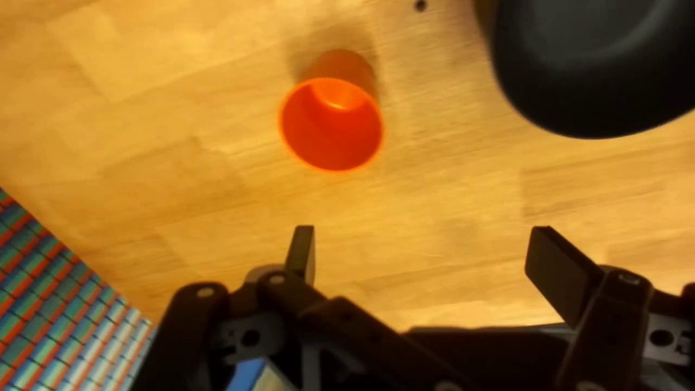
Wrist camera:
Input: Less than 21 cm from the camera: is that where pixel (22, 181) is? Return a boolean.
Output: False
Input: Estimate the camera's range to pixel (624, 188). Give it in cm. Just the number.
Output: 39
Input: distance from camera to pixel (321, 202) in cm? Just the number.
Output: 44
